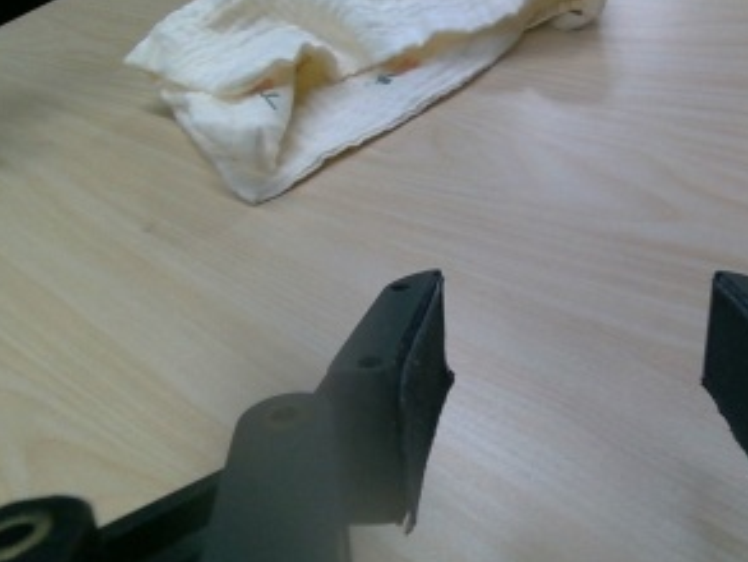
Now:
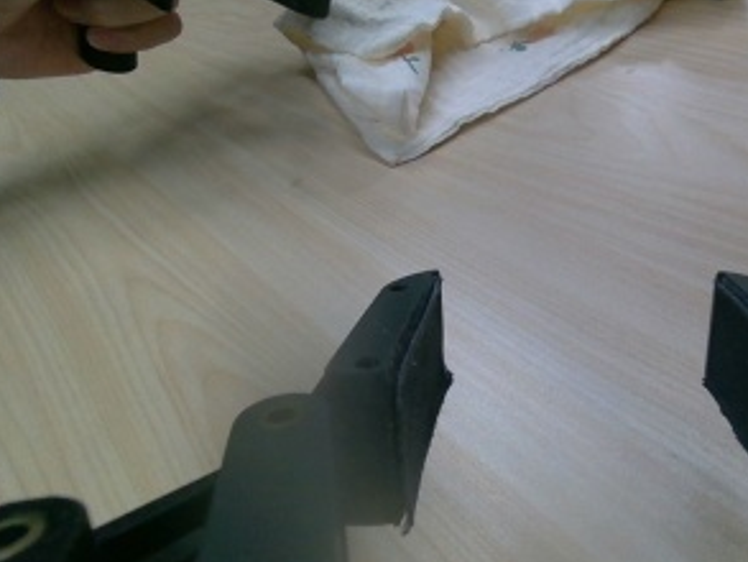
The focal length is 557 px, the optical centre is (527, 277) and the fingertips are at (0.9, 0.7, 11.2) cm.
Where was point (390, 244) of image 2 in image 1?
[248, 286]
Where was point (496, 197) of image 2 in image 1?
[358, 231]
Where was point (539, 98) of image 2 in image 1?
[404, 129]
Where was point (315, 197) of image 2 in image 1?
[168, 242]
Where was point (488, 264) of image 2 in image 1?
[349, 299]
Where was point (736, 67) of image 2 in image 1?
[591, 94]
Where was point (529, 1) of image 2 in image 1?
[391, 35]
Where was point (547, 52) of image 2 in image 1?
[411, 84]
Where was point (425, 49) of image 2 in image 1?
[286, 85]
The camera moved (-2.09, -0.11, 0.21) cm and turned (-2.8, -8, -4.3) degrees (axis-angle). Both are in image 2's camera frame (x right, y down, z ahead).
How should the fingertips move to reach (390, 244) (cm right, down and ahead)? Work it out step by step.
Match in image 1: (248, 286)
Lens distortion: small
Without the rotation = (248, 286) rotated by (2.8, 8, 4.3) degrees = (340, 242)
Disparity in x = 340 − 390 = -50 px
Pixels from centre = 340 − 527 = -187 px
Depth = (focal length × move right − pixels from centre × move ahead) ÷ disparity = (557 × (-2.09) − (-187) × 0.21) ÷ (-50) = (-1164.13 − (-39.27)) ÷ (-50) = -1124.86 ÷ (-50) = 22.5 cm
Right of the camera = (x − centre x) × depth ÷ focal length = (390 − 527) × 22.5 ÷ 557 = -5.5 cm
Down from the camera = (y − centre y) × depth ÷ focal length = (244 − 277) × 22.5 ÷ 557 = -1.3 cm
From the fingertips = (right, down, depth) − fingertips = (-5.5, -1.3, 22.5) − (0.9, 0.7, 11.2) = (-6.4, -2.0, 11.3) cm
If I closed now, would that point be between the fingertips? no
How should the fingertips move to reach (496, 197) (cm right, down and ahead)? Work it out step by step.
Match in image 1: (358, 231)
Lens distortion: small
Without the rotation = (358, 231) rotated by (2.8, 8, 4.3) degrees = (444, 196)
Disparity in x = 444 − 496 = -52 px
Pixels from centre = 444 − 527 = -83 px
Depth = (focal length × move right − pixels from centre × move ahead) ÷ disparity = (557 × (-2.09) − (-83) × 0.21) ÷ (-52) = (-1164.13 − (-17.43)) ÷ (-52) = -1146.7 ÷ (-52) = 22.1 cm
Right of the camera = (x − centre x) × depth ÷ focal length = (496 − 527) × 22.1 ÷ 557 = -1.2 cm
Down from the camera = (y − centre y) × depth ÷ focal length = (197 − 277) × 22.1 ÷ 557 = -3.2 cm
From the fingertips = (right, down, depth) − fingertips = (-1.2, -3.2, 22.1) − (0.9, 0.7, 11.2) = (-2.1, -3.9, 10.9) cm
If I closed now, would that point be between the fingertips? no
